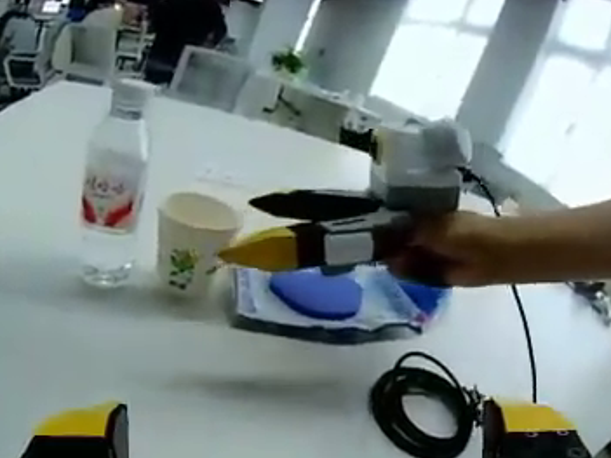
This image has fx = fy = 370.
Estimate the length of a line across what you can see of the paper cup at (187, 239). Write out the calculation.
Actual span: about 9.1 cm
Edges: (164, 286), (210, 197)
Span in the image = sqrt((210 - 164)^2 + (286 - 197)^2) = 100 px
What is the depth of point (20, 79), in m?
2.043
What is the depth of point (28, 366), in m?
0.202
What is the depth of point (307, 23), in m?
5.097
